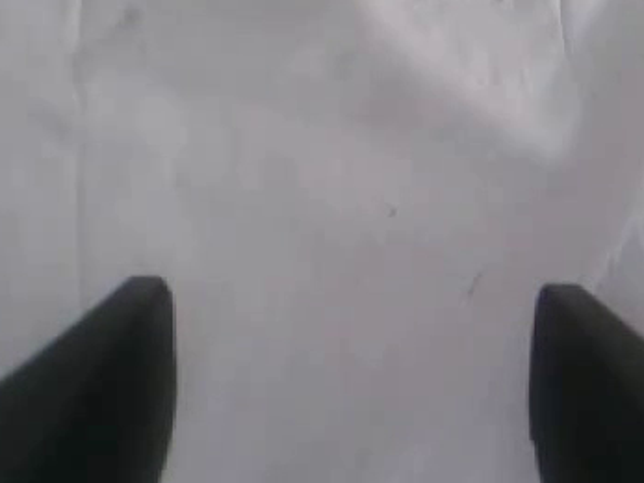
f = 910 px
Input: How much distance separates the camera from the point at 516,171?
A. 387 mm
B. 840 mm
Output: A
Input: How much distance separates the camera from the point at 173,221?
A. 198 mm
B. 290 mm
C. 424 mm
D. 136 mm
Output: B
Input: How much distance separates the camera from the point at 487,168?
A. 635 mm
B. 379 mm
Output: B
